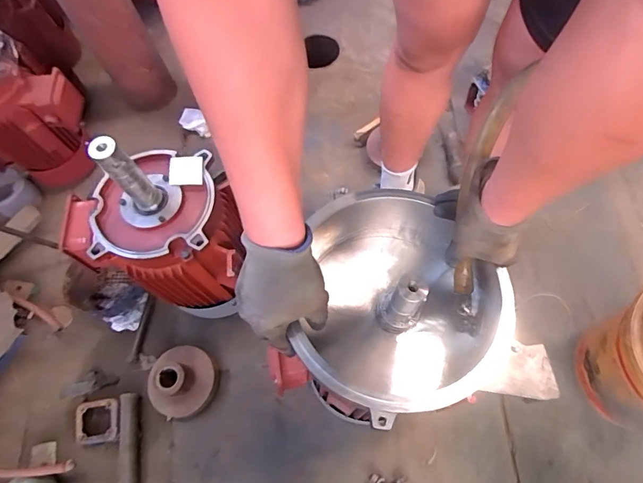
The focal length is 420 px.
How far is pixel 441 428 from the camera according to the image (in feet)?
3.040

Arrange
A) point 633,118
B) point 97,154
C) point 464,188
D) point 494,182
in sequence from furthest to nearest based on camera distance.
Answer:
point 97,154, point 464,188, point 494,182, point 633,118

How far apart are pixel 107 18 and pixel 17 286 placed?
74.8 centimetres

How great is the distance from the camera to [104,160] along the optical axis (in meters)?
0.671

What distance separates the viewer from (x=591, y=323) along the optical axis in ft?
3.241

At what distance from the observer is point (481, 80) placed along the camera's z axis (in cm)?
113.7

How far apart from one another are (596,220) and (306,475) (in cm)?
106.7

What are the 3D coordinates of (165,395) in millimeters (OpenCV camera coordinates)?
(-356, 362, 989)

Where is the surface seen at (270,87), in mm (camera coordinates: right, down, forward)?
(-38, -120, 353)

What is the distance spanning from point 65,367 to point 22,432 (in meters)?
0.173

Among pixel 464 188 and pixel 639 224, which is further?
pixel 639 224

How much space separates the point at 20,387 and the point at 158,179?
75.1cm

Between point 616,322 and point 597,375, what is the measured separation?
0.124 meters

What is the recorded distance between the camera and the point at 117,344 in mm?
1149

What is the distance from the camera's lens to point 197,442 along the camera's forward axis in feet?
3.258

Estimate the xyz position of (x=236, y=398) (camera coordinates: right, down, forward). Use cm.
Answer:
(-20.5, 38.7, 102.6)

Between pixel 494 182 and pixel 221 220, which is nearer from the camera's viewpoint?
pixel 494 182

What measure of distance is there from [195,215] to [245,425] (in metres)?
0.525

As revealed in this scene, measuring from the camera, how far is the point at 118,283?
1.257 meters

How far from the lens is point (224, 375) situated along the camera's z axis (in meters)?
1.054

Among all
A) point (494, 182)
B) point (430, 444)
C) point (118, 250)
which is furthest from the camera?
point (430, 444)

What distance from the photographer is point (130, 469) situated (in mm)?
990

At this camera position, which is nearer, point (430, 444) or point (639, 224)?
point (430, 444)
